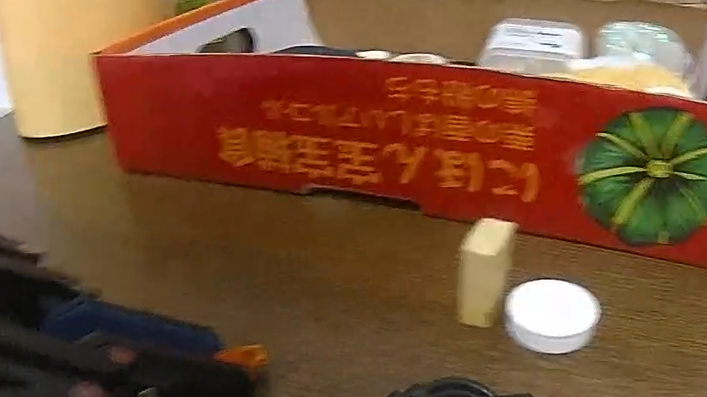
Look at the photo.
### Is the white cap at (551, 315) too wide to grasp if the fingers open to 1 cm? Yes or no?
yes

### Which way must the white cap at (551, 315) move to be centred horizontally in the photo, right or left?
left

